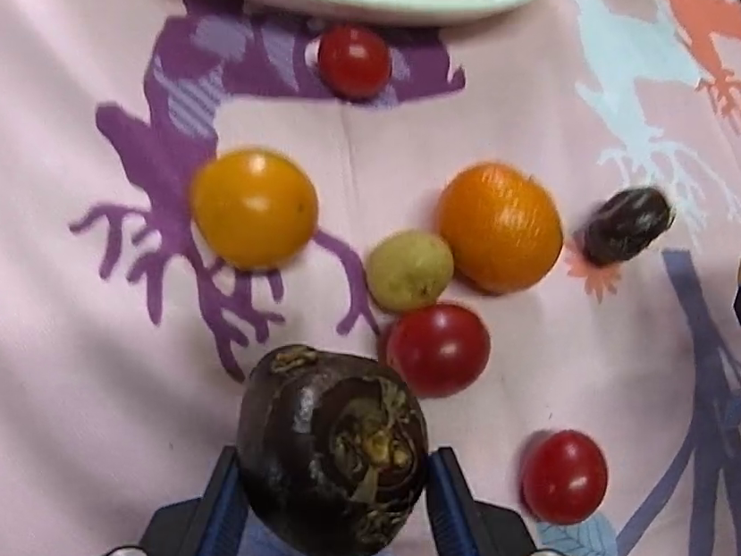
Depth of the yellow-orange tomato @ <253, 206> from the viewer (meters)? Number only. 0.16
Would the yellow-orange tomato @ <253, 206> make it through a 0.016 m-wide passage? Yes or no? no
